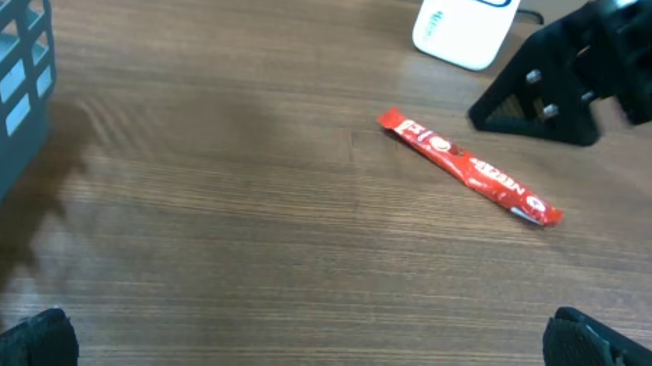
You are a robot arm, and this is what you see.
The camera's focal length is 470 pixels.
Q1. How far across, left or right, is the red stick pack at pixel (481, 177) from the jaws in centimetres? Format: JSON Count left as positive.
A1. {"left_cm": -13}

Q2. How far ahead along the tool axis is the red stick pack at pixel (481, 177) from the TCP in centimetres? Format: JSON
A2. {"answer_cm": 25}

